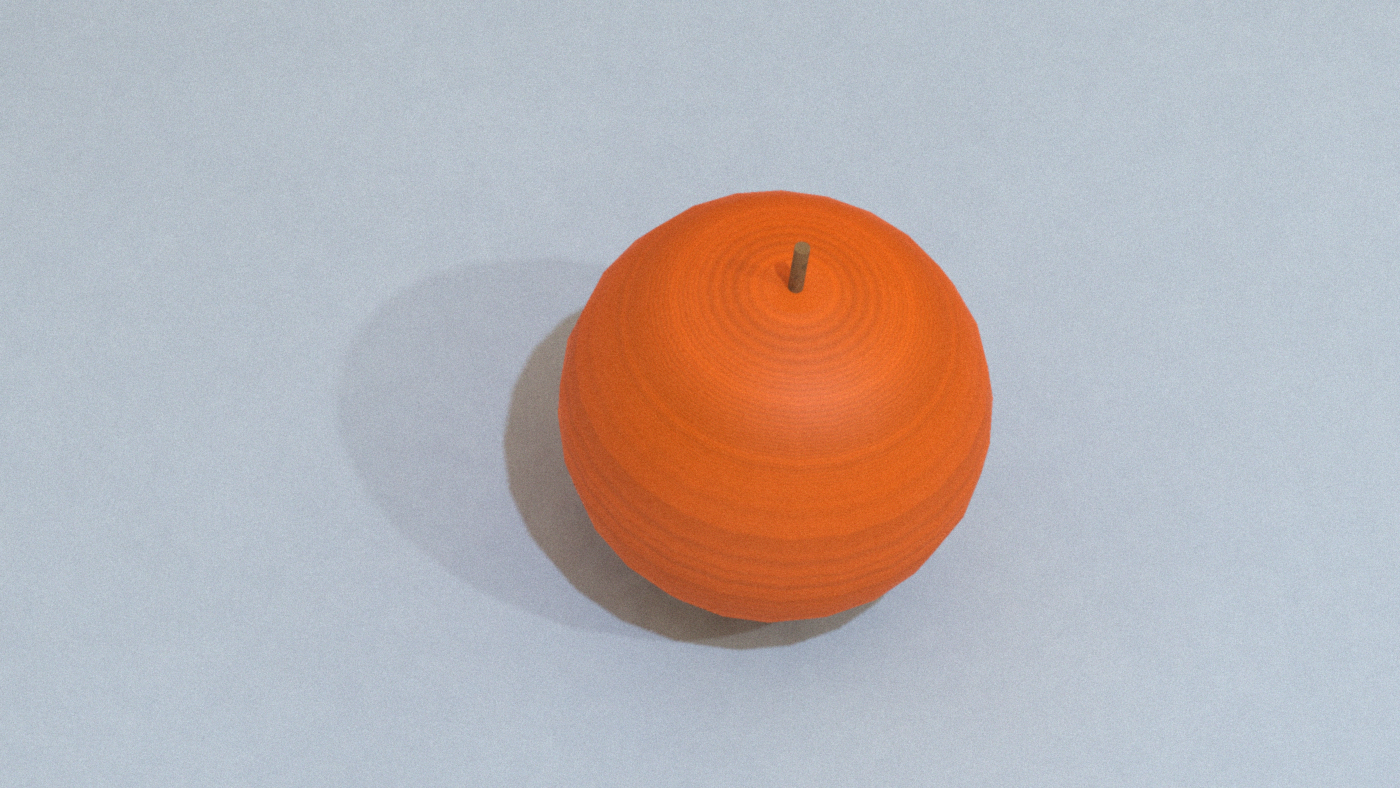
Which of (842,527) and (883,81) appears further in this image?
(883,81)

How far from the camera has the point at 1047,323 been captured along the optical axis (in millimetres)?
551

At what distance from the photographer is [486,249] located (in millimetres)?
551

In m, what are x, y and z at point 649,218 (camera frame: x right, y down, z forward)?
(-0.010, -0.033, 0.558)

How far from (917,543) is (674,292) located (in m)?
0.057

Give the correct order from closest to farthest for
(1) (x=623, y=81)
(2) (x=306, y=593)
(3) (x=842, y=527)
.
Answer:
(3) (x=842, y=527)
(2) (x=306, y=593)
(1) (x=623, y=81)

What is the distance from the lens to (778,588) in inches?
18.63

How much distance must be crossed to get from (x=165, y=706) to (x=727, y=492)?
0.342 feet

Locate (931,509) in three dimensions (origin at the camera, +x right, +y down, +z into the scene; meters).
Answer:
(0.037, 0.019, 0.474)

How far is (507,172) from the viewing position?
0.562 m

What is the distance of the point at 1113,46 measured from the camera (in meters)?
0.592

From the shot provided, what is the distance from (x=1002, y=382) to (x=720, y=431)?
0.320 ft

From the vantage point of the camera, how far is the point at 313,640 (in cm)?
50.1

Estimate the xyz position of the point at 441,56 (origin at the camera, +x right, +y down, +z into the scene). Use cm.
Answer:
(-5.1, -6.6, 57.7)

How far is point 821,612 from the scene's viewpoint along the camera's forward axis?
48.4 cm

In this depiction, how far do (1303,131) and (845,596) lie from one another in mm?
165

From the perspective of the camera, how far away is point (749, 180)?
56.5 cm

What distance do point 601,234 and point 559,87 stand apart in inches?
1.45

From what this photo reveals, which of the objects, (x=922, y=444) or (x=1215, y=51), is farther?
(x=1215, y=51)

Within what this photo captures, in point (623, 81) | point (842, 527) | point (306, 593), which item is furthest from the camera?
point (623, 81)

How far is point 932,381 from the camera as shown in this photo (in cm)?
46.9

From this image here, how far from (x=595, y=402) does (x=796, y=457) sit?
36 millimetres

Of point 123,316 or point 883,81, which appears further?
point 883,81
